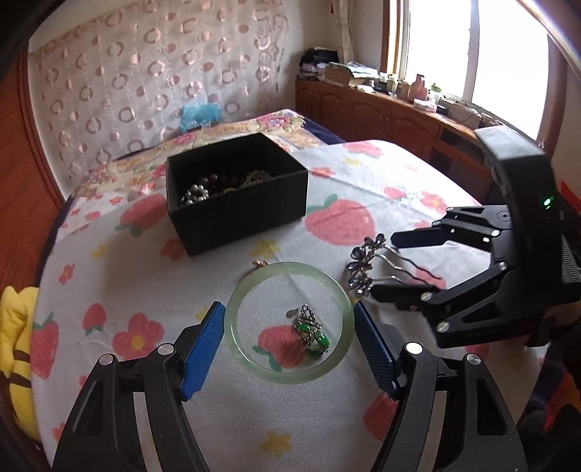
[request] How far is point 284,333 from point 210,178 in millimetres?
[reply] Roughly 199 millimetres.
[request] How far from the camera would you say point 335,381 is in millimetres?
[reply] 128 millimetres, roughly.
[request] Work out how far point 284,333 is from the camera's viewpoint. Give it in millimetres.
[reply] Depth: 153 millimetres.
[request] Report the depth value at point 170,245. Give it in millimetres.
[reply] About 209 millimetres.
